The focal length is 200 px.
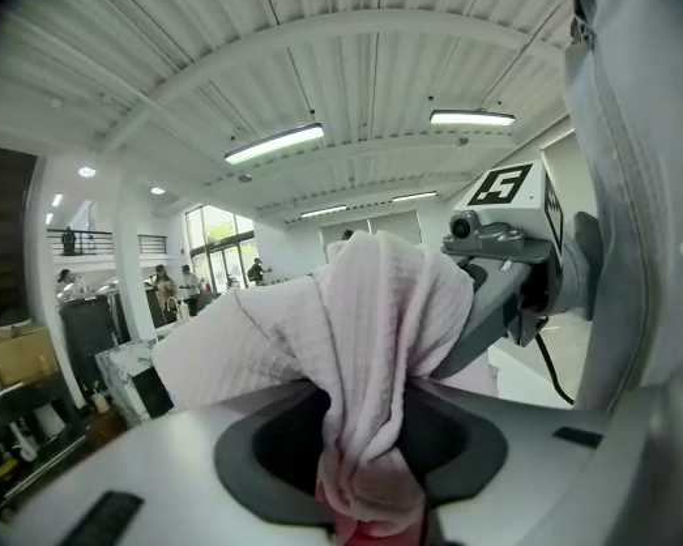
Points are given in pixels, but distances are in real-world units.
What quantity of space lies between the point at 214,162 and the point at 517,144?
4953mm

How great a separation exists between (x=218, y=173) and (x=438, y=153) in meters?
3.850

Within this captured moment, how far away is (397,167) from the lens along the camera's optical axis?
375.8cm

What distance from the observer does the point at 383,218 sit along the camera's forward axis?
17.144ft

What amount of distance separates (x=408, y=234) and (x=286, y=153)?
372.4 centimetres

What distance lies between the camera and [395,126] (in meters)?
2.375

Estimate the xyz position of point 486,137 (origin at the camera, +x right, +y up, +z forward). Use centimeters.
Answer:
(239.0, 234.7, 249.0)

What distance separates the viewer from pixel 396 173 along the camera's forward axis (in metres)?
4.008

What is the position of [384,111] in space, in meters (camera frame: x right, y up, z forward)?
(0.500, 2.031, 2.063)

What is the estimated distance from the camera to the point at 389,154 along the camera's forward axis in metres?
3.203

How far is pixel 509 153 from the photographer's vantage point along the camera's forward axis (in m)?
2.749

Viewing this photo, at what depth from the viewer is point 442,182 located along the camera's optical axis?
4.258 m

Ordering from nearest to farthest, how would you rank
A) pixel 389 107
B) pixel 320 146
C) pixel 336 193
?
pixel 389 107
pixel 320 146
pixel 336 193

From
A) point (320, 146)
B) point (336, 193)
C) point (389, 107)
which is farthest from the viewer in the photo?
point (336, 193)

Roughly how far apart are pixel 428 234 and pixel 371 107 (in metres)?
3.806

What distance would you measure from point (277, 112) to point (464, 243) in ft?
8.513

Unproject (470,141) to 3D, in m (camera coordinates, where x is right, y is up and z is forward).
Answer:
(2.080, 2.216, 2.552)

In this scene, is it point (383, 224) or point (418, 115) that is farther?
point (383, 224)

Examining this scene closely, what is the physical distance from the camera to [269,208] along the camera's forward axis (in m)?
4.749

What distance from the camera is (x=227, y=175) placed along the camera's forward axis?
9.510 ft

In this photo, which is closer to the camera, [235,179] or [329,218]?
[235,179]

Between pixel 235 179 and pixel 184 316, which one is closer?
pixel 184 316

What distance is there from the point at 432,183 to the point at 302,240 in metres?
3.672
